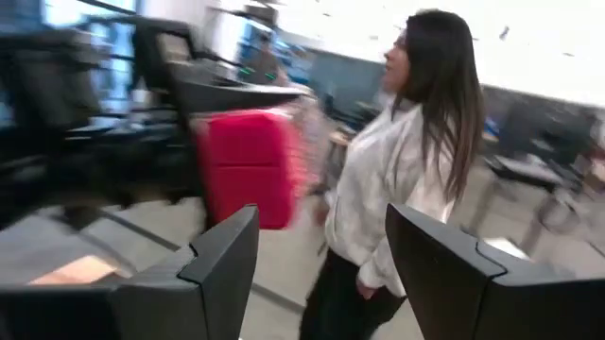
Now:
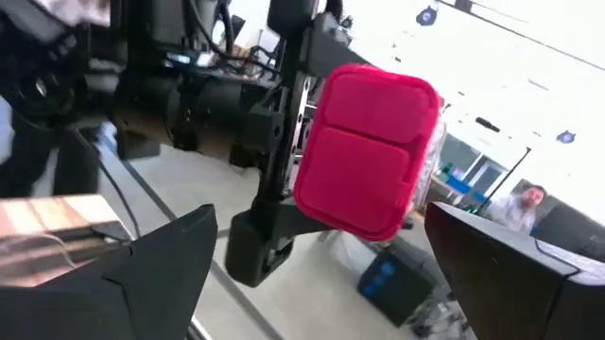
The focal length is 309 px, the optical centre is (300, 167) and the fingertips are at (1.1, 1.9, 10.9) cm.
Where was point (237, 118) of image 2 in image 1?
[157, 169]
